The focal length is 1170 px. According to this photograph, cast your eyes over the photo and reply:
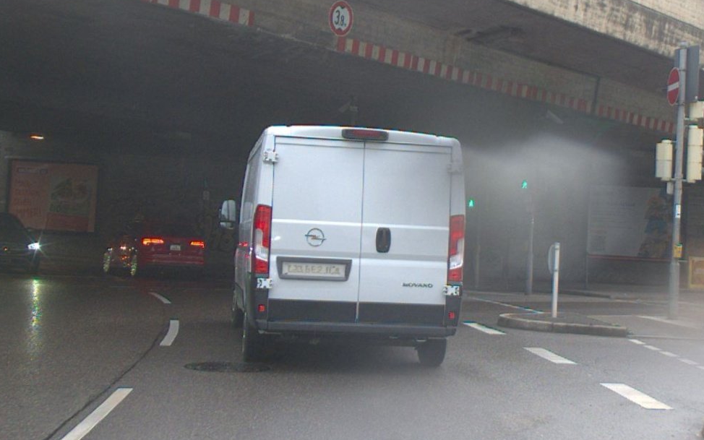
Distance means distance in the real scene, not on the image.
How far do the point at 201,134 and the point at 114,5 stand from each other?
21.3 metres

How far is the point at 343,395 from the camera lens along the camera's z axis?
9.59 metres

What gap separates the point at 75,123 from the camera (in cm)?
3875

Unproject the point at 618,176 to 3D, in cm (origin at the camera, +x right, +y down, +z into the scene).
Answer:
(1018, -159, 4409)

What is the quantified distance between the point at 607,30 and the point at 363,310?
43.9ft

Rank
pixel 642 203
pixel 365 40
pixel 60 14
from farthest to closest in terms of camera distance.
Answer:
pixel 642 203, pixel 365 40, pixel 60 14

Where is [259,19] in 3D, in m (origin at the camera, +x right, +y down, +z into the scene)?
(-1.51, -3.12, 19.18)

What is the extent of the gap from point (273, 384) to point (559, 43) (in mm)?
15331

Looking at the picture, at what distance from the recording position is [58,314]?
15716mm

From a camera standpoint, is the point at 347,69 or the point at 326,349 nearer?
the point at 326,349

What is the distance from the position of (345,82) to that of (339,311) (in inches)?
595

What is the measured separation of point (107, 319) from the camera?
50.8ft

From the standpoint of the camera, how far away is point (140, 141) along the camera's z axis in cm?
4516

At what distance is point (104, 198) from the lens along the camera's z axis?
4691 cm

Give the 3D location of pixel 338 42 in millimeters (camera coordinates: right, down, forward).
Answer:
(-239, -2997, 20639)

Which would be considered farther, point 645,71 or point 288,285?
point 645,71

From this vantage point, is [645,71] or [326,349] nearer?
[326,349]

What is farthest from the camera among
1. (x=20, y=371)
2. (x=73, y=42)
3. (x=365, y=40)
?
(x=73, y=42)

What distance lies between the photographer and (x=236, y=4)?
62.0 ft

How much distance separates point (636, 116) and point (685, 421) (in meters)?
20.4

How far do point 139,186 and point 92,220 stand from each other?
2.30 m

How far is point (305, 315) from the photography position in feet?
34.2

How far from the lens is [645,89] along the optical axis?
92.6ft
